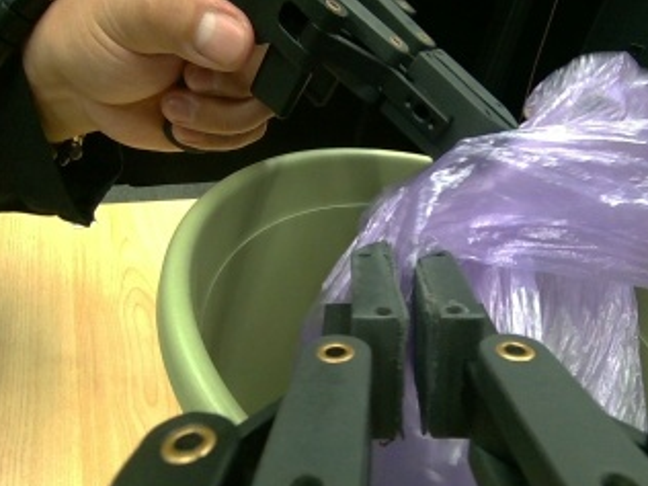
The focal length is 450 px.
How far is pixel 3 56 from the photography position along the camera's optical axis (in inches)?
7.32

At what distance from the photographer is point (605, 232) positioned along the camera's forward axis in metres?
0.106

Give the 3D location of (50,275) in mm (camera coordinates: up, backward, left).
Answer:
(-28, -400, 233)

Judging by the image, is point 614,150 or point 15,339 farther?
point 15,339

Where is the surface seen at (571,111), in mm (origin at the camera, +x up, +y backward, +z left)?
(38, -124, -72)

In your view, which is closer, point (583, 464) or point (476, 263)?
point (583, 464)

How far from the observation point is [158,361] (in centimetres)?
34.5

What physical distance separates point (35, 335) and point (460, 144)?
34.9cm

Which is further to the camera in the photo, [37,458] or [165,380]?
[165,380]

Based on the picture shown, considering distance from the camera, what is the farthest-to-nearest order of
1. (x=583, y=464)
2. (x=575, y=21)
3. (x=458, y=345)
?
(x=575, y=21) > (x=458, y=345) > (x=583, y=464)

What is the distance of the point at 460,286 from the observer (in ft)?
0.268

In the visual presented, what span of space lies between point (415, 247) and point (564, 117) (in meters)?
0.067

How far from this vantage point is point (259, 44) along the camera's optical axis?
0.144 meters

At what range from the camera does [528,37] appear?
1.325 metres

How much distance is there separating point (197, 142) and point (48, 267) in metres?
0.284

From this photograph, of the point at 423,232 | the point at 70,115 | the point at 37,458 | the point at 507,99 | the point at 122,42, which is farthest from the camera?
the point at 507,99

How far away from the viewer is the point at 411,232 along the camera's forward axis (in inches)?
4.08

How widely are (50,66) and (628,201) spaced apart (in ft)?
0.688

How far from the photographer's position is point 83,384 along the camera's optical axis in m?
0.321

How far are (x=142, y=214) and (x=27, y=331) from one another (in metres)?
0.176

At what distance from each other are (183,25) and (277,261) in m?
0.113

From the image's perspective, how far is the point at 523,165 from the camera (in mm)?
113

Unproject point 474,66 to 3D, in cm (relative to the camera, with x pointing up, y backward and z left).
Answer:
(58.4, -143.6, -50.0)
